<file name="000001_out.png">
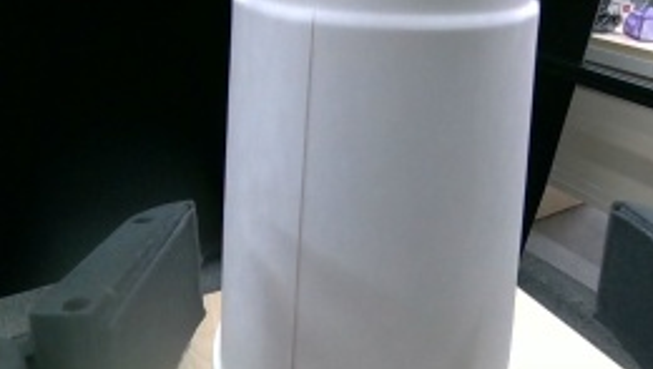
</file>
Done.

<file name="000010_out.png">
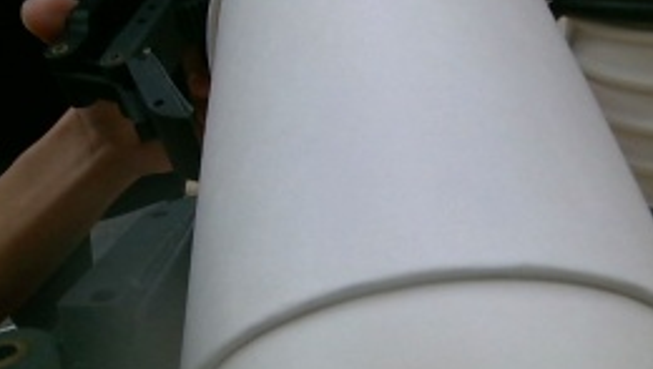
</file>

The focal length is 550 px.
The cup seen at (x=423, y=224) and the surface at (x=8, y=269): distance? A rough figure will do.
0.3 metres
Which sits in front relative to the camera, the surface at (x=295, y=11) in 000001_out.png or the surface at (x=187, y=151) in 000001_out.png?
The surface at (x=295, y=11) in 000001_out.png is in front.
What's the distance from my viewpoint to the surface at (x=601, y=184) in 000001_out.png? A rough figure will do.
Somewhere near 1.6 metres.
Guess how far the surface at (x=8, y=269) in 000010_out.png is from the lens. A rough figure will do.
Around 0.3 metres.
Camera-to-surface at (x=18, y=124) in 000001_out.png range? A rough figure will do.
Its depth is about 1.2 metres.
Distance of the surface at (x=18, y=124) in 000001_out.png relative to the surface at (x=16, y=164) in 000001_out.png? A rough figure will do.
The distance is about 0.1 metres.
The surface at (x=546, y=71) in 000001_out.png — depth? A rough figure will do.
Its depth is about 1.2 metres.
